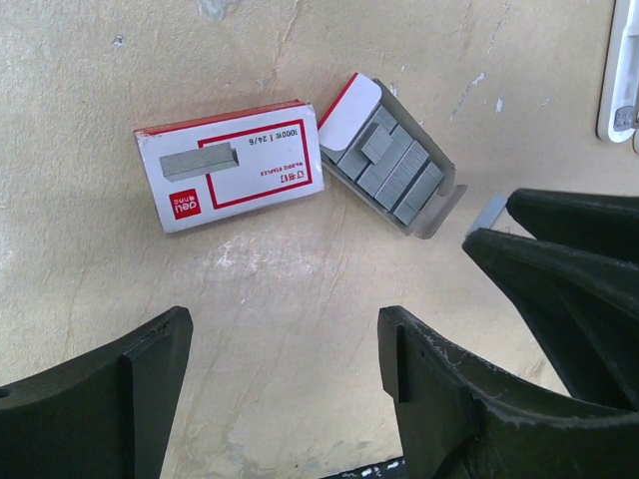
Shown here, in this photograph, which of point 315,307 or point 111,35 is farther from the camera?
point 315,307

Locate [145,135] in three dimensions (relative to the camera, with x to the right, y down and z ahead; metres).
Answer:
(-0.061, -0.036, 0.149)

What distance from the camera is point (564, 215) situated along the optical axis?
148 millimetres

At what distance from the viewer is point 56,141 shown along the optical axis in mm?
150

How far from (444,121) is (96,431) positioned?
204 millimetres

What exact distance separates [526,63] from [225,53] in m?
0.17

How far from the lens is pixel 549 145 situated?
263 millimetres

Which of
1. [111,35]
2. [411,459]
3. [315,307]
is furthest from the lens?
[315,307]

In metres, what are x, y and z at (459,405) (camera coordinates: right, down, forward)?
(0.026, 0.030, 0.078)

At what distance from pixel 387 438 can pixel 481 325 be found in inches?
3.80

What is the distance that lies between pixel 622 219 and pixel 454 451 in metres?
0.10

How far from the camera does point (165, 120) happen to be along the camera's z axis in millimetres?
164

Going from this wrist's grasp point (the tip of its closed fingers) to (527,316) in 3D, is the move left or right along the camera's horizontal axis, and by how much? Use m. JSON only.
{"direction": "right", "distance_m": 0.082}

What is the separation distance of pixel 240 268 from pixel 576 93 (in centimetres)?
22.6

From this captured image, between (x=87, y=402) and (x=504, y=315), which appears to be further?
(x=504, y=315)

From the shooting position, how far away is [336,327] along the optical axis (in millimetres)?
232

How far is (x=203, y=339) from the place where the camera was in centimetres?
19.8

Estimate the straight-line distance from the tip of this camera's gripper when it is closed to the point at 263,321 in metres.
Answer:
0.07

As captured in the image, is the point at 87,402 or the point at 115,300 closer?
the point at 87,402

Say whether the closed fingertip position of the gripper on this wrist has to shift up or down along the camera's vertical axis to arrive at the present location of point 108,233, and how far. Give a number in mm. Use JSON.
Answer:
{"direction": "up", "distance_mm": 29}

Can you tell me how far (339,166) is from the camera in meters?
0.20

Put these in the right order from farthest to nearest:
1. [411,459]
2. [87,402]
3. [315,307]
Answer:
[315,307] → [411,459] → [87,402]

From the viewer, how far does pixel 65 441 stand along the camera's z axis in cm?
7.0

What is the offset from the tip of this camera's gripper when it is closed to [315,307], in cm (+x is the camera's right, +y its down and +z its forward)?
(0.8, 0.9, 7.4)

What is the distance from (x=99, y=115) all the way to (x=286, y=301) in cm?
11.5

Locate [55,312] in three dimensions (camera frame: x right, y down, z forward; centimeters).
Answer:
(-10.4, 2.9, 16.6)

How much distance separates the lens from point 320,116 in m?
0.19
